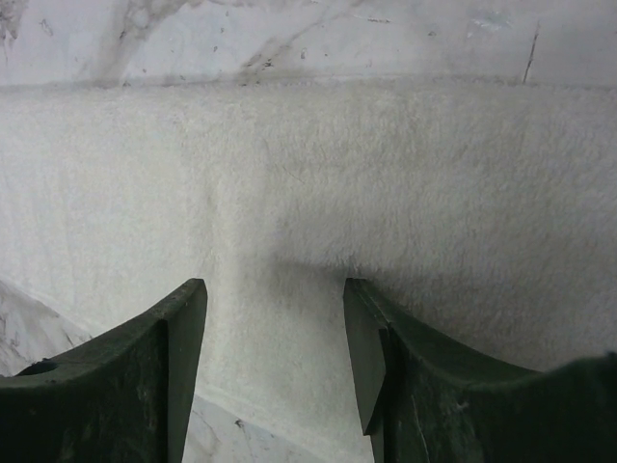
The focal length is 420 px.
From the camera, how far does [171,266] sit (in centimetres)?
20.8

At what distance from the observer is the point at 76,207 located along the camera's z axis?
0.247 meters

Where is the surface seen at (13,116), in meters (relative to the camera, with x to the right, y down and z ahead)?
(-0.194, -0.076, 0.267)

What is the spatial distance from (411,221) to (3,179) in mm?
308

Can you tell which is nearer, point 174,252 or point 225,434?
point 174,252

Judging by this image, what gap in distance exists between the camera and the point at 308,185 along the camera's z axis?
15.1 cm

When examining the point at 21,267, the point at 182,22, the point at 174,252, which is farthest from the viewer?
the point at 21,267

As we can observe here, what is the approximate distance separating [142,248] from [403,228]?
14.5 centimetres

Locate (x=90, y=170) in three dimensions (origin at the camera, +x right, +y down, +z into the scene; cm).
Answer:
(-12.3, -3.4, 23.0)

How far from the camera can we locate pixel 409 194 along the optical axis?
131 mm

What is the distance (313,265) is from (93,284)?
17.0 centimetres

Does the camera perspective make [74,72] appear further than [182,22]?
Yes

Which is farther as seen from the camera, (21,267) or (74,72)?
(21,267)

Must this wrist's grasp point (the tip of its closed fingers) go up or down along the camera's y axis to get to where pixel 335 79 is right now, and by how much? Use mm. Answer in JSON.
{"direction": "up", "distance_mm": 71}

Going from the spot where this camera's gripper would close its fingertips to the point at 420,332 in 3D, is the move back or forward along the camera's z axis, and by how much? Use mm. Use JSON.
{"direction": "back", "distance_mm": 55}

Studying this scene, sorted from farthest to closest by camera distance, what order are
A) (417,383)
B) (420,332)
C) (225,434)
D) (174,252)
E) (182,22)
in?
(225,434), (174,252), (182,22), (420,332), (417,383)

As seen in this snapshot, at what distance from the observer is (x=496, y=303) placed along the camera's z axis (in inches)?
4.86

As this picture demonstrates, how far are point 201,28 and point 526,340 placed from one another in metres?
0.163

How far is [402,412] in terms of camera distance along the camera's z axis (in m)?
0.079

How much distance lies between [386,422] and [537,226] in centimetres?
6.5

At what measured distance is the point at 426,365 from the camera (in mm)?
72

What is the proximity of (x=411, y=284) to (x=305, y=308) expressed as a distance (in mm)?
46

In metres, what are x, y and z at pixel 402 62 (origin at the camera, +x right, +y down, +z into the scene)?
(0.029, -0.051, 0.128)

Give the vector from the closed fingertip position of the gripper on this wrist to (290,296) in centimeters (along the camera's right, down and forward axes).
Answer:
(0.4, 0.7, 1.9)

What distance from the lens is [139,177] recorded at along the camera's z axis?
8.14 inches

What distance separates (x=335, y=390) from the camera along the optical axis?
0.541 ft

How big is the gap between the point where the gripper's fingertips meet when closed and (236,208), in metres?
0.042
